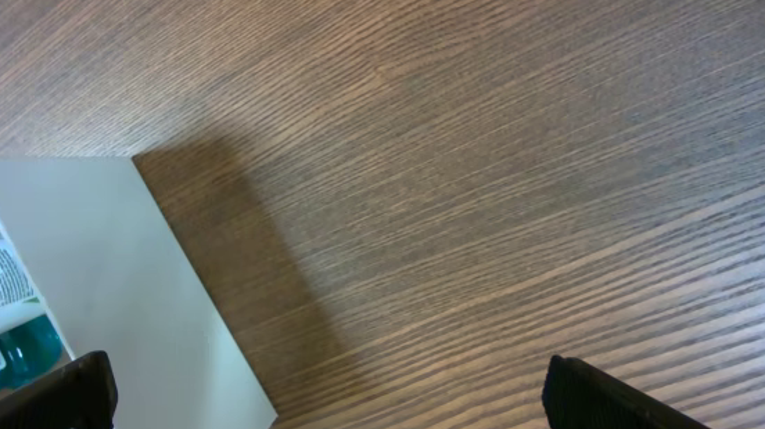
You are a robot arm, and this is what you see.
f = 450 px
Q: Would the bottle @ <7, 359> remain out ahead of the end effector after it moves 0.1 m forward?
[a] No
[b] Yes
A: [b]
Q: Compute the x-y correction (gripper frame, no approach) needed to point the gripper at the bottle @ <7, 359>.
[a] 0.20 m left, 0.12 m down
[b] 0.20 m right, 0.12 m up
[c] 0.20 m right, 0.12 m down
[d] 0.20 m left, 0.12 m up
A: [a]
